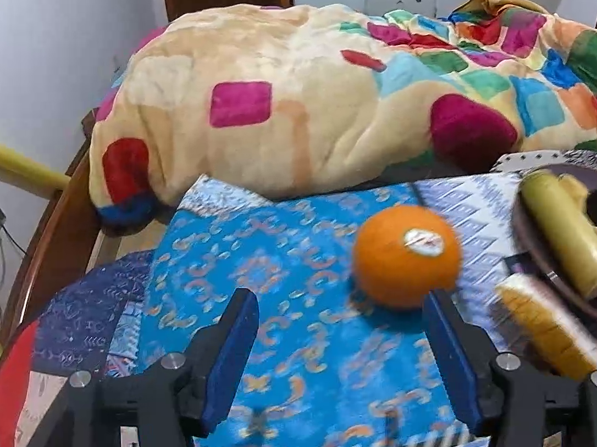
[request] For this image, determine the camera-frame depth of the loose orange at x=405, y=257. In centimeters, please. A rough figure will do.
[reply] That's 17 cm.
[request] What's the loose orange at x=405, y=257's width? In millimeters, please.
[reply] roughly 63 mm
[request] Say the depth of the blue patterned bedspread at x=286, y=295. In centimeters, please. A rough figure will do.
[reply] Looks like 21 cm.
